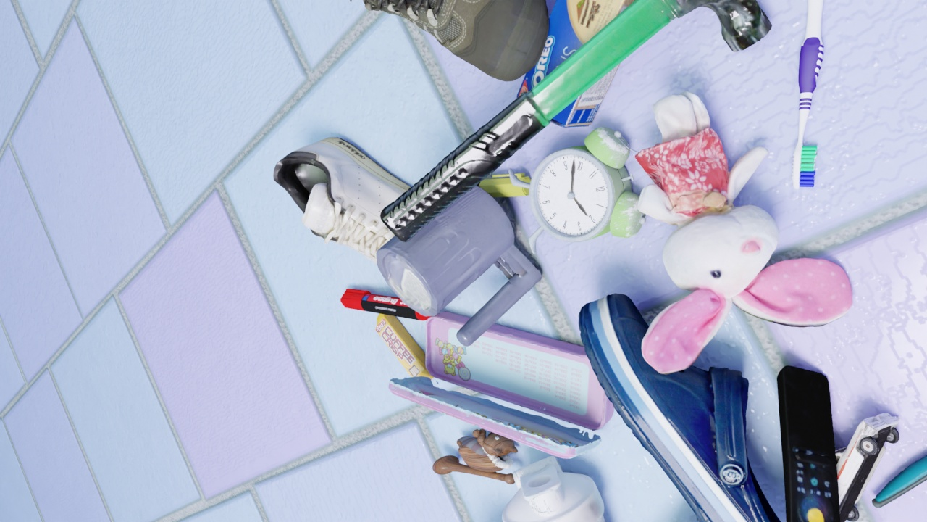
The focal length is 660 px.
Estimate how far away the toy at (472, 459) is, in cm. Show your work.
Endpoints: (432, 467), (514, 478)
Real size ~ 8.7 cm
Size in pixels = sqrt((514 - 432)**2 + (478 - 467)**2) = 83 px
Distance = focal length * real size / size in pixels = 660 * 8.7 / 83 = 69.2 cm
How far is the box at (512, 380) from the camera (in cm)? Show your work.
Endpoints: (376, 329), (613, 408)
Real size ~ 23.9 cm
Size in pixels = sqrt((613 - 376)**2 + (408 - 329)**2) = 250 px
Distance = focal length * real size / size in pixels = 660 * 23.9 / 250 = 63.1 cm
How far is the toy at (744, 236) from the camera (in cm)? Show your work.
Endpoints: (688, 92), (688, 368)
Real size ~ 20.3 cm
Size in pixels = 368 - 92 = 276 px
Distance = focal length * real size / size in pixels = 660 * 20.3 / 276 = 48.5 cm
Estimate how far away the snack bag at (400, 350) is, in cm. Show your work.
Endpoints: (380, 313), (429, 378)
Real size ~ 9.2 cm
Size in pixels = sqrt((429 - 380)**2 + (378 - 313)**2) = 81 px
Distance = focal length * real size / size in pixels = 660 * 9.2 / 81 = 75.0 cm
